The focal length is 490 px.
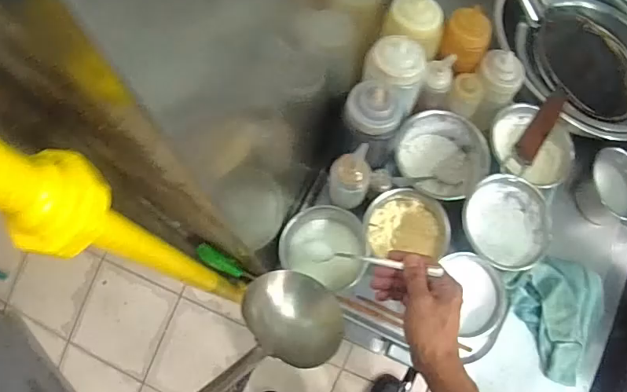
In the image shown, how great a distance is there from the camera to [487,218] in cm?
72.5

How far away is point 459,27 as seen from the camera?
0.60 m

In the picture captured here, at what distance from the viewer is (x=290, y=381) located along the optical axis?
1.37m

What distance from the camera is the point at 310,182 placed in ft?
2.48

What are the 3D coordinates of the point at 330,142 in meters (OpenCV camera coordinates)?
(0.025, -0.082, 0.735)

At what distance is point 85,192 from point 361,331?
572 millimetres

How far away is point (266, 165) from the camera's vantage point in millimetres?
686

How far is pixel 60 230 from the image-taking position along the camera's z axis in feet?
0.73

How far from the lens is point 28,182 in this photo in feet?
0.64

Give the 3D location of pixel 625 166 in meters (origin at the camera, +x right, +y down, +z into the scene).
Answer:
(0.512, -0.075, 0.682)

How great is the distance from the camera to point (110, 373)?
4.532 ft

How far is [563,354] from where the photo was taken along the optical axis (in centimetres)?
66.1

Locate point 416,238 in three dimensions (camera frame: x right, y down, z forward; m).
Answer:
(0.150, 0.060, 0.696)

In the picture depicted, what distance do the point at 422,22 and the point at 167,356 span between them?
47.37 inches
